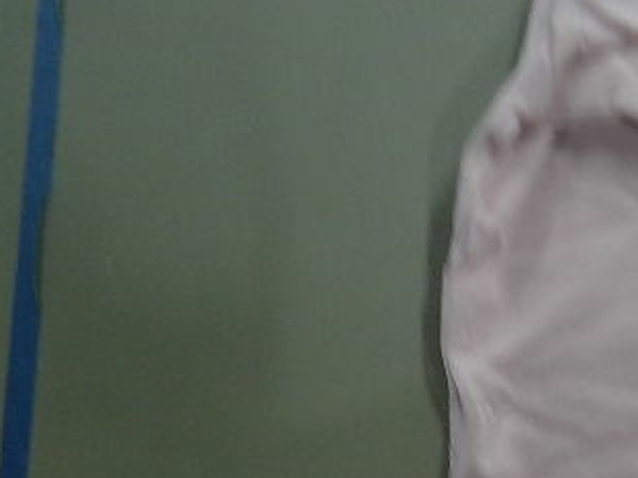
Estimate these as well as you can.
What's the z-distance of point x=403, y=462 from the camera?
12.0 inches
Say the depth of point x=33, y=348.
12.9 inches
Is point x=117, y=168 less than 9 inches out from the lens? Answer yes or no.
no
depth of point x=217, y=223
12.8 inches
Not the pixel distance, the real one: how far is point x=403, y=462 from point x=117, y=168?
5.4 inches
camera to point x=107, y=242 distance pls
13.0 inches
